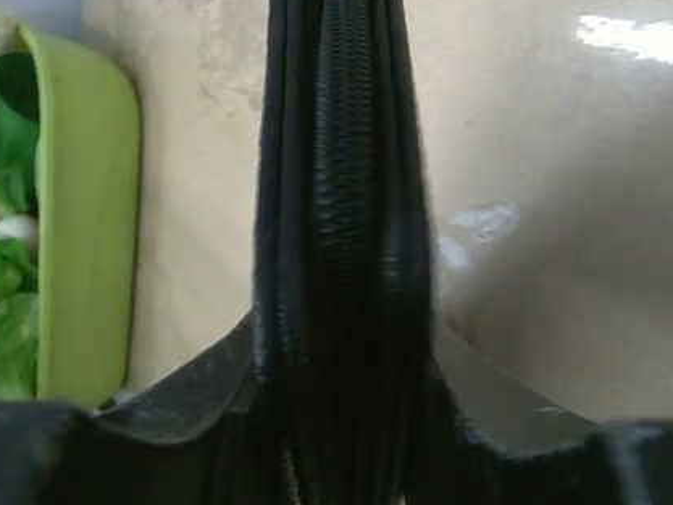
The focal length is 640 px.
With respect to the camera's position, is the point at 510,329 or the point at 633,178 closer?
the point at 633,178

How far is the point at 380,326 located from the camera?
0.298 ft

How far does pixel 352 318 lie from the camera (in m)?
0.09

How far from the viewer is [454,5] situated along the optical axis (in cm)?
23.4

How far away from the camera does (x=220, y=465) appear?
6.7 centimetres

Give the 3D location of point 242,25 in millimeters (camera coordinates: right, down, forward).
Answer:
(-55, -134, 369)

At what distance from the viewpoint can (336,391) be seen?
0.09 m

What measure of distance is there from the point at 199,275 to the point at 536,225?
284 millimetres

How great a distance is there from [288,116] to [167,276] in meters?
0.42

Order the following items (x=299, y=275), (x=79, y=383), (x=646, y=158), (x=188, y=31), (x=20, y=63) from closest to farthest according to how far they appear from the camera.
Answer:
(x=299, y=275), (x=646, y=158), (x=188, y=31), (x=20, y=63), (x=79, y=383)

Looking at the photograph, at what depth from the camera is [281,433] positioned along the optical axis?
0.299ft

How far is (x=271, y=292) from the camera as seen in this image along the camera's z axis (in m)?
0.09

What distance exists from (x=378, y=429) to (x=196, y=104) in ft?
1.22

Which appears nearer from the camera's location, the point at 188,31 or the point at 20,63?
the point at 188,31

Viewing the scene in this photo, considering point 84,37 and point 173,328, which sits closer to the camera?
point 173,328

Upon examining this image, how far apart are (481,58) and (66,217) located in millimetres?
361

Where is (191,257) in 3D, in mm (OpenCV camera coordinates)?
(-103, 3, 453)

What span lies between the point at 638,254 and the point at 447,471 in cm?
13.6

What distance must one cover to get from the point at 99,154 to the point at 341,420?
0.44 metres

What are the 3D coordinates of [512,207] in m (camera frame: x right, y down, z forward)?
(0.062, -0.016, 0.221)

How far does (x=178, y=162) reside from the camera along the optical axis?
1.512ft

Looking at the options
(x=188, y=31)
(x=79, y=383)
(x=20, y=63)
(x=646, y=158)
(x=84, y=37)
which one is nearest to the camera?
(x=646, y=158)

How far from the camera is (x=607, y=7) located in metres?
0.18
